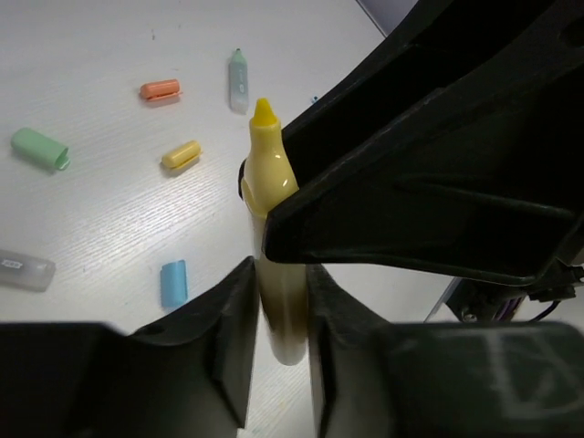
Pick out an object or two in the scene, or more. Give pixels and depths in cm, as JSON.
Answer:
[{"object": "yellow highlighter", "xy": [269, 172], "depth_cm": 8.6}, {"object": "table", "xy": [91, 211], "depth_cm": 33.5}]

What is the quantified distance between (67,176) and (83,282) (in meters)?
0.10

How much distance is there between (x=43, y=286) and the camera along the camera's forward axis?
293 mm

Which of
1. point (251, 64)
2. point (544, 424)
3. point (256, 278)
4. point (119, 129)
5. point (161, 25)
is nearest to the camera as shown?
point (544, 424)

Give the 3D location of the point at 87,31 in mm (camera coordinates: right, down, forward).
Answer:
(-237, -220, 403)

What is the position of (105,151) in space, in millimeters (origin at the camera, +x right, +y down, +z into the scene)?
(-193, -74, 362)

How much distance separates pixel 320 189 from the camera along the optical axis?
8.4cm

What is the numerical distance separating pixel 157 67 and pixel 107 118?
0.10 m

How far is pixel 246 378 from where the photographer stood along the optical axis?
11.6cm

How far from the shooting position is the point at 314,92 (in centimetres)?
54.7

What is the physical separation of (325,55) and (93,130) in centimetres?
39.5

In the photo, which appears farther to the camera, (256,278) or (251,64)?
(251,64)

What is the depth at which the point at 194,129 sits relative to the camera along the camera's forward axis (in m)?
0.42

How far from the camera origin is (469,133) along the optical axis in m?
0.08

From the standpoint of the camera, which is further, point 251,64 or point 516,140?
point 251,64

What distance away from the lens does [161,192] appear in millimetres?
374

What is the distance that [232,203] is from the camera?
409 mm

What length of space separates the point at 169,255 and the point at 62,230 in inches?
3.73
